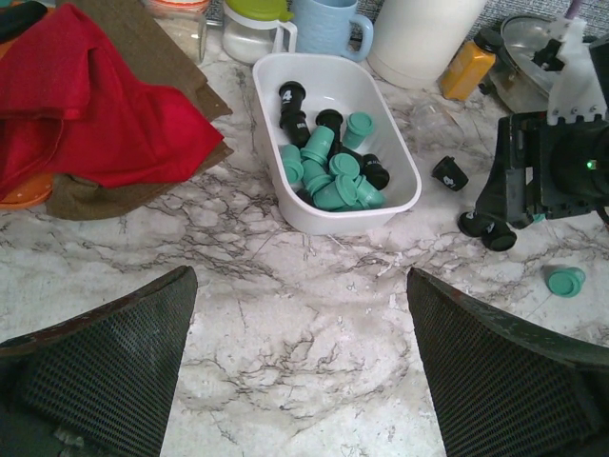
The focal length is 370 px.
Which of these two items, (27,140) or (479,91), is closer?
(27,140)

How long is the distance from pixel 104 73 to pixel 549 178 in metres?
0.383

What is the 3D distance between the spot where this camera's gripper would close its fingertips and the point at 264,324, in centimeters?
22.4

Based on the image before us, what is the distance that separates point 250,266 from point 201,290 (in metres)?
0.056

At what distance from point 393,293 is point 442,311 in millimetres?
309

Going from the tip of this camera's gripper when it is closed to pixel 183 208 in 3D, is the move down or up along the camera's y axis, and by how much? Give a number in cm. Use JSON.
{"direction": "up", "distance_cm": 4.1}

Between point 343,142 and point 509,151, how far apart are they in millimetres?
212

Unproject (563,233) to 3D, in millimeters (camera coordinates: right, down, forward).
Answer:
(375, 5, 532)

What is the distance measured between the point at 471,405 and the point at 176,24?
21.08 inches

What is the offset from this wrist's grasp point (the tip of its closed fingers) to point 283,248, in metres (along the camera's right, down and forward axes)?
(-0.017, 0.003, 0.255)

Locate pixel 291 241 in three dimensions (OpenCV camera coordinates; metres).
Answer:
(-0.014, 0.013, 0.412)

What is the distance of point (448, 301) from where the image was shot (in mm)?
108

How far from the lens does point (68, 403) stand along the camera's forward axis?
0.069 meters

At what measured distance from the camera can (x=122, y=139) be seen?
1.099 feet

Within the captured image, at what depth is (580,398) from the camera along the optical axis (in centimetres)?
5.7

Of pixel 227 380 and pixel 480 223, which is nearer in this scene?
pixel 227 380

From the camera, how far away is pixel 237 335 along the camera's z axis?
0.348m

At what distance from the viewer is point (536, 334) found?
0.270ft

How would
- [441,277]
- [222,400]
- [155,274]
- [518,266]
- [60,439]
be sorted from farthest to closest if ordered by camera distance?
1. [518,266]
2. [441,277]
3. [155,274]
4. [222,400]
5. [60,439]

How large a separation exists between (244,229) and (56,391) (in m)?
0.341

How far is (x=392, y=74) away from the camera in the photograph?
588 mm

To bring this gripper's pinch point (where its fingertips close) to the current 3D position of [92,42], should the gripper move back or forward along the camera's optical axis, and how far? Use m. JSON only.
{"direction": "forward", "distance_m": 0.120}

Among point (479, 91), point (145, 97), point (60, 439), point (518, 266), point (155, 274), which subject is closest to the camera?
point (60, 439)

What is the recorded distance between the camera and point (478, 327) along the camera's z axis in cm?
9.0

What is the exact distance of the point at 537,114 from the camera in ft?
1.077

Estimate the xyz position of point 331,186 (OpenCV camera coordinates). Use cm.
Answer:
(3.0, -4.8, 40.7)

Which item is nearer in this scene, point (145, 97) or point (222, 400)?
point (222, 400)
